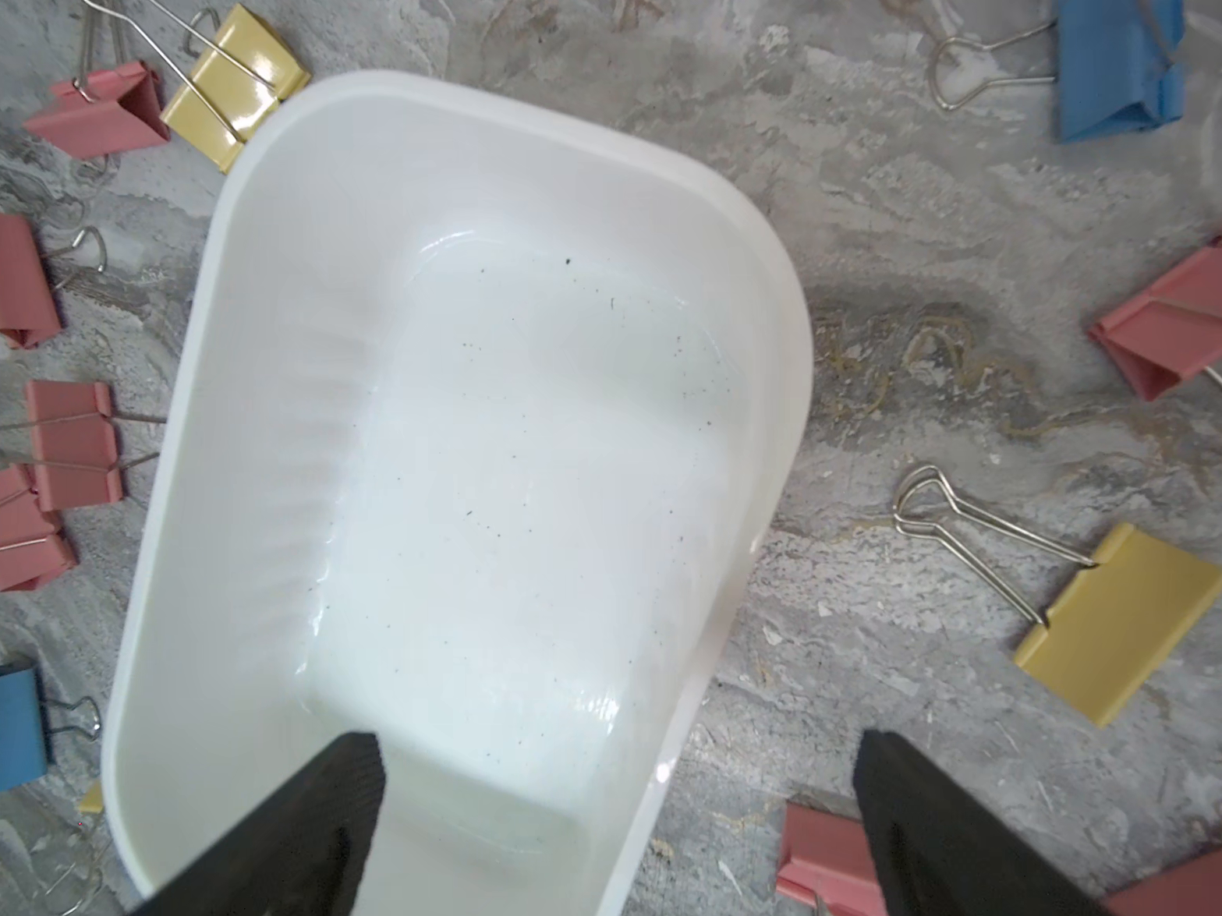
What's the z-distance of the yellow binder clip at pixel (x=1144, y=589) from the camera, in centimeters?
I'd say 14.9 cm.
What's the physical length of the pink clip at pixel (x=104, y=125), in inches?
around 2.3 in
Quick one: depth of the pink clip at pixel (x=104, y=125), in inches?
Roughly 8.5 in from the viewpoint.
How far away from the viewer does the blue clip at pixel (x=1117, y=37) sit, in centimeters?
It's roughly 14.3 cm from the lens.
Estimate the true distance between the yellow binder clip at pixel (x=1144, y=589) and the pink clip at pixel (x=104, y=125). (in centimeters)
Just about 40.5 cm.
